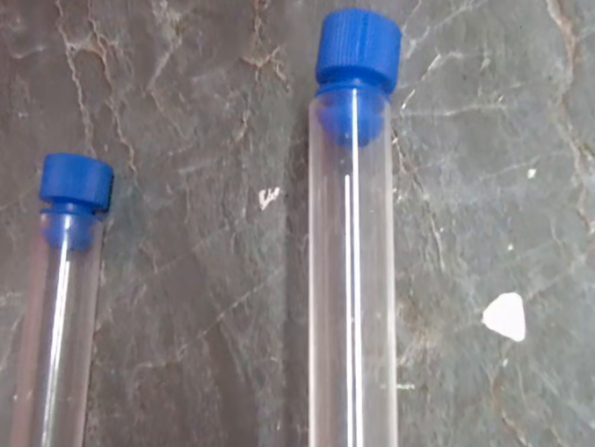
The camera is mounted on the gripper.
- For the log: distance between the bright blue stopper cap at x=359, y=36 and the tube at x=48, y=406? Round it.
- Straight line: 4 inches.
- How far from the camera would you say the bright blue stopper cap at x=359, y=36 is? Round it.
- 4 inches or so.
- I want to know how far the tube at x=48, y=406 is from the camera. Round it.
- Its depth is about 6 inches.
